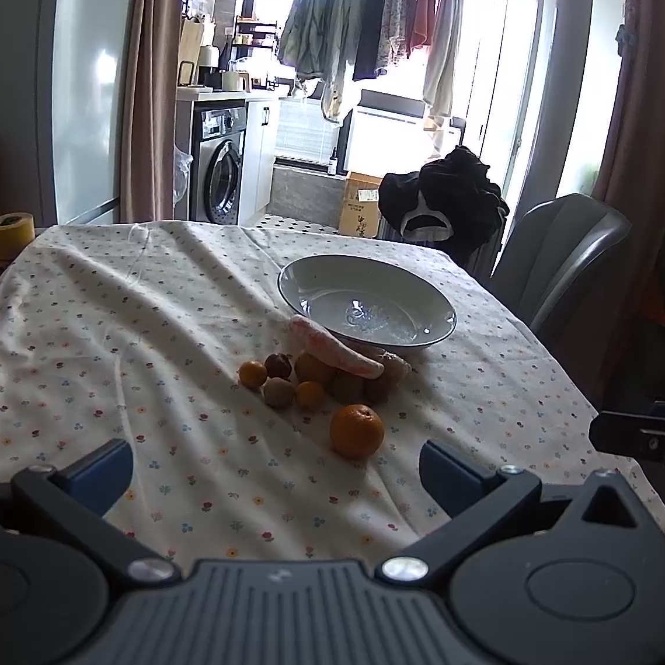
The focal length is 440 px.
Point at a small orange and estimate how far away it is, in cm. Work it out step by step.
Position in the image: (357, 430)
Endpoints: (357, 404), (357, 459)
Apparent span = 459 − 404 = 55 px
Physical span ≈ 4.1 cm
Depth = focal length × physical span ÷ apparent span = 440 × 4.1 ÷ 55 = 32.8 cm
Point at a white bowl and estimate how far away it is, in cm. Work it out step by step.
Position in the image: (379, 304)
Endpoints: (278, 276), (455, 325)
Apparent span = √((455 − 278)² + (325 − 276)²) = 184 px
Physical span ≈ 20.3 cm
Depth = focal length × physical span ÷ apparent span = 440 × 20.3 ÷ 184 = 48.5 cm
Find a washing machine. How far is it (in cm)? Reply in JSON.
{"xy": [217, 125], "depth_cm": 176.6}
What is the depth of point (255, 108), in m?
2.18
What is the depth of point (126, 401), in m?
0.34
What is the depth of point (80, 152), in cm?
102.3
